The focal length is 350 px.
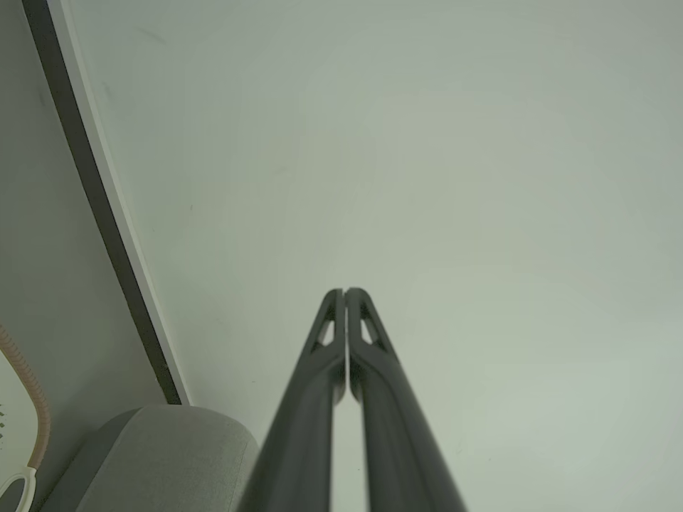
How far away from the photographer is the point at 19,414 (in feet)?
1.243

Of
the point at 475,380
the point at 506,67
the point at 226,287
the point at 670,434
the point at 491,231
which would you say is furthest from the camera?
the point at 670,434

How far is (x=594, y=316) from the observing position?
76.0 centimetres

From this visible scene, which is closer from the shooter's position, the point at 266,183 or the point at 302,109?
the point at 302,109

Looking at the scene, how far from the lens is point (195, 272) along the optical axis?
736 mm

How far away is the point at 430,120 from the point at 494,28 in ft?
0.496

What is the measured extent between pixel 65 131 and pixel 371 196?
0.554 metres

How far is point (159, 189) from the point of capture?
64.9cm

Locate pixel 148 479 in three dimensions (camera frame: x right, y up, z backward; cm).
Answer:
(-30.7, -35.6, -52.0)

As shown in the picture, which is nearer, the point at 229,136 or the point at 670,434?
the point at 229,136

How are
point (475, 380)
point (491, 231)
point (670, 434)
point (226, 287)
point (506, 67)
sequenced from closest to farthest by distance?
point (506, 67) < point (491, 231) < point (226, 287) < point (475, 380) < point (670, 434)

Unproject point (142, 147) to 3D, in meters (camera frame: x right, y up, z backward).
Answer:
(-0.352, 0.193, -0.612)

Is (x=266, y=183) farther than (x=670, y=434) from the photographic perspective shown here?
No

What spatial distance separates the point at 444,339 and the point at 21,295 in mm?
808

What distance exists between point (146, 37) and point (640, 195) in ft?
2.888

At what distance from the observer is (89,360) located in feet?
2.166

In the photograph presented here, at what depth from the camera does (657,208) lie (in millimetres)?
633

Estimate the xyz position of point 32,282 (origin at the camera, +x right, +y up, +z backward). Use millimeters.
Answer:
(-499, -42, -536)

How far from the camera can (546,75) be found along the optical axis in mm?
541

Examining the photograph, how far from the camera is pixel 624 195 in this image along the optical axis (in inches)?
24.64

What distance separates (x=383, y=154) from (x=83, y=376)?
2.309ft

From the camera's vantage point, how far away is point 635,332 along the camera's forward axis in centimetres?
77.7

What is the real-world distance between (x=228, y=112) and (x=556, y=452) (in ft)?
4.148
